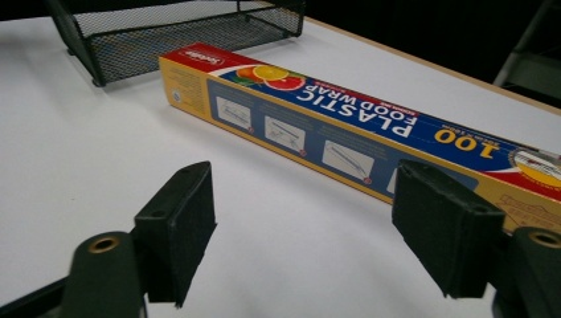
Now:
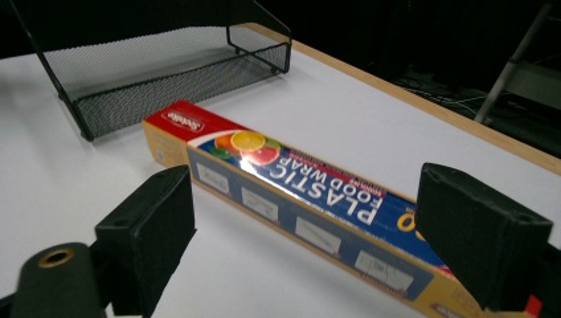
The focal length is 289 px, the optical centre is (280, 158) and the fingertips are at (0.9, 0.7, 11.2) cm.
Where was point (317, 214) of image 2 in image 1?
[350, 130]
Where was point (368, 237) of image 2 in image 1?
[406, 149]
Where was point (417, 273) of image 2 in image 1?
[461, 179]
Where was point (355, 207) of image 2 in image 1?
[389, 123]
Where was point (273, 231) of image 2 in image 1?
[297, 164]
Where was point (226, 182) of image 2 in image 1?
[249, 113]
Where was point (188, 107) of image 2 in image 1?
[206, 48]
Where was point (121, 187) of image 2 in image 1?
[135, 127]
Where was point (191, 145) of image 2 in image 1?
[211, 75]
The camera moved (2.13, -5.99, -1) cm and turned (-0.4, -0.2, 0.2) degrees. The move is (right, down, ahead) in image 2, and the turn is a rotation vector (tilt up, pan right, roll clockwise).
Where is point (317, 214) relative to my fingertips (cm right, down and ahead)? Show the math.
Match in image 1: (350, 130)
Lens distortion: small
Corrected for the turn = (350, 130) rotated by (0.4, 0.2, -0.2) degrees = (351, 128)
Shift in y = 128 - 214 = -86 px
Pixels from centre = 128 - 158 = -30 px
Depth = (focal length × move down - pixels from centre × move ahead) / shift = (289 × (-5.99) - (-30) × (-1)) / (-86) = (-1731.11 - 30) / (-86) = -1761.11 / (-86) = 20.5 cm
Right of the camera = (x - centre x) × depth / focal length = (317 - 280) × 20.5 / 289 = 2.6 cm
Down from the camera = (y - centre y) × depth / focal length = (214 - 158) × 20.5 / 289 = 4.0 cm
Offset = (right, down, depth) - fingertips = (2.6, 4.0, 20.5) - (0.9, 0.7, 11.2) = (1.7, 3.3, 9.3) cm
Would closing now pinch that exact spot? no
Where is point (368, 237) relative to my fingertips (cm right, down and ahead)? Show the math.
Match in image 1: (406, 149)
Lens distortion: small
Corrected for the turn = (406, 149) rotated by (0.4, 0.2, -0.2) degrees = (407, 147)
Shift in y = 147 - 237 = -90 px
Pixels from centre = 147 - 158 = -11 px
Depth = (focal length × move down - pixels from centre × move ahead) / shift = (289 × (-5.99) - (-11) × (-1)) / (-90) = (-1731.11 - 11) / (-90) = -1742.11 / (-90) = 19.4 cm
Right of the camera = (x - centre x) × depth / focal length = (368 - 280) × 19.4 / 289 = 5.9 cm
Down from the camera = (y - centre y) × depth / focal length = (237 - 158) × 19.4 / 289 = 5.3 cm
Offset = (right, down, depth) - fingertips = (5.9, 5.3, 19.4) - (0.9, 0.7, 11.2) = (5.0, 4.6, 8.2) cm
Would closing now pinch that exact spot? no
